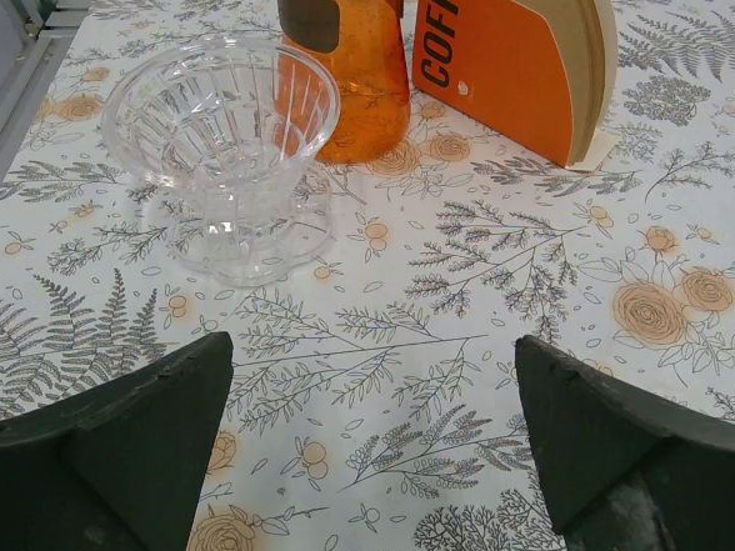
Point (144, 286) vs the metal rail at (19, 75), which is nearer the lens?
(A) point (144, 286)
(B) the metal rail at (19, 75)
(A)
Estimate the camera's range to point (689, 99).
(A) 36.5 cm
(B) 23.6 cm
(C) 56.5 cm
(A)
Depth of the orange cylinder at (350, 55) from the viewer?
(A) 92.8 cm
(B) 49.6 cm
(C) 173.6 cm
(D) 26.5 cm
(D)
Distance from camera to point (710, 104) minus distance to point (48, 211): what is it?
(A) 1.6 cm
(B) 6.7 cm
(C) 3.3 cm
(B)
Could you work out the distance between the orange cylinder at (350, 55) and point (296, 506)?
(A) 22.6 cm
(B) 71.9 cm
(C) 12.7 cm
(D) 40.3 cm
(A)
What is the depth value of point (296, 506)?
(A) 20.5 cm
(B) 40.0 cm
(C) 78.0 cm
(A)
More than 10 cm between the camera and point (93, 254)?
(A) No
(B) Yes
(B)
